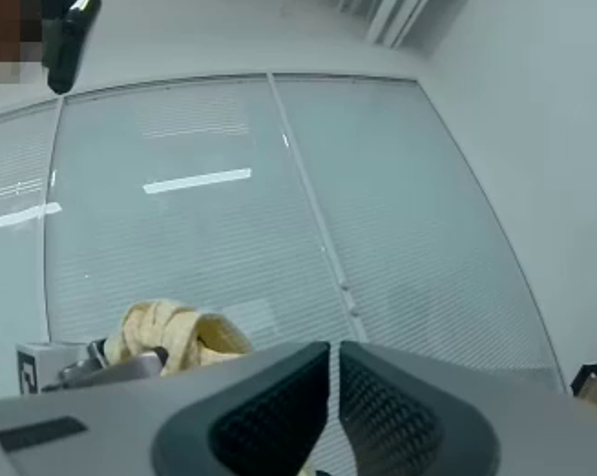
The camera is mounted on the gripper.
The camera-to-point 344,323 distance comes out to 1.02 metres.
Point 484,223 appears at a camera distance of 1.35 metres.
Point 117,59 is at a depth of 1.27 metres.
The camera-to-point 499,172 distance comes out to 1.40 metres.
